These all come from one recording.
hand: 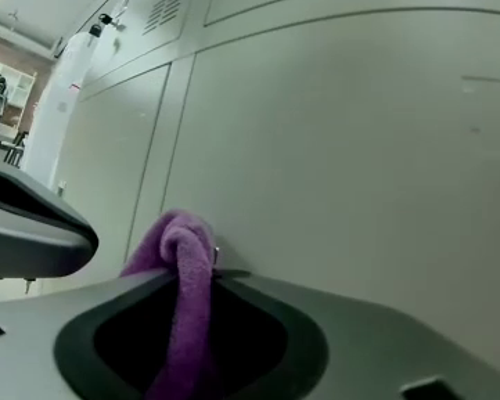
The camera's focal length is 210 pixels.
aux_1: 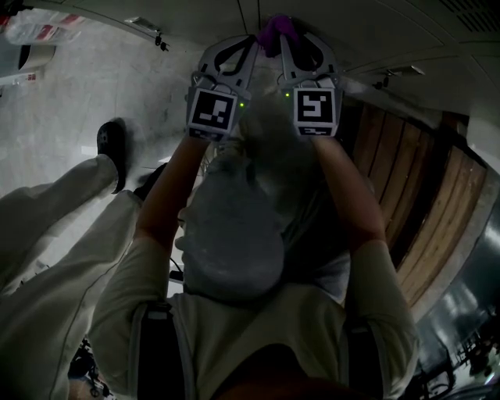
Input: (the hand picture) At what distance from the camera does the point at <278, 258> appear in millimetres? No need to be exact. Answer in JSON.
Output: {"result_mm": 107}
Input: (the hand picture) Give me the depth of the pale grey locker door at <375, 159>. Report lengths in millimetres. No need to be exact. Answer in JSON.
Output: {"result_mm": 92}
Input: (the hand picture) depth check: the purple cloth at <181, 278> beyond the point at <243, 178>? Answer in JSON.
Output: {"result": false}
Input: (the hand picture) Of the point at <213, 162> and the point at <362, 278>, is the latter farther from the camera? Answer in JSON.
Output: {"result": false}
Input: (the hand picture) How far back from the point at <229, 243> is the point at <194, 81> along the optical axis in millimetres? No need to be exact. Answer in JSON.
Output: {"result_mm": 24}
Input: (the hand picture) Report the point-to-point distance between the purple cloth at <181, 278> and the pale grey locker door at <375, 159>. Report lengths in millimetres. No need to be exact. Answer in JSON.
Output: {"result_mm": 104}
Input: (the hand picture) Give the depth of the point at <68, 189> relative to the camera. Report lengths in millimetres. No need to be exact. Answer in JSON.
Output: {"result_mm": 227}
